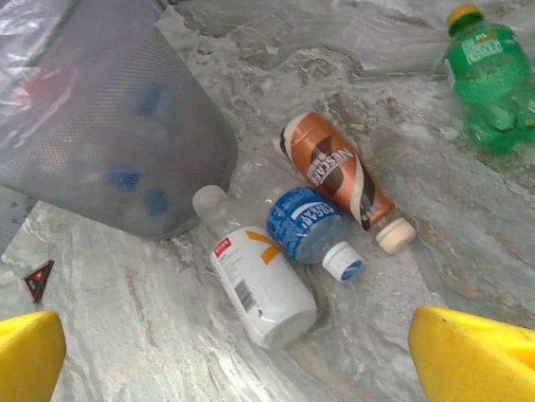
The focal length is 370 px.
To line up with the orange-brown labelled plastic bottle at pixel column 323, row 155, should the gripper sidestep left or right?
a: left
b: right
b: right

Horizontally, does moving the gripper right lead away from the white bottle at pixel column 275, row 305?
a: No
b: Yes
a: No

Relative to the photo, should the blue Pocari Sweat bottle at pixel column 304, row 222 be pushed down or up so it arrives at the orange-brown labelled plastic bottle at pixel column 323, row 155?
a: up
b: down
a: up

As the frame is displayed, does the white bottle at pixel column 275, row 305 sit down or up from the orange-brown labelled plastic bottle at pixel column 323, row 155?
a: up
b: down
b: down

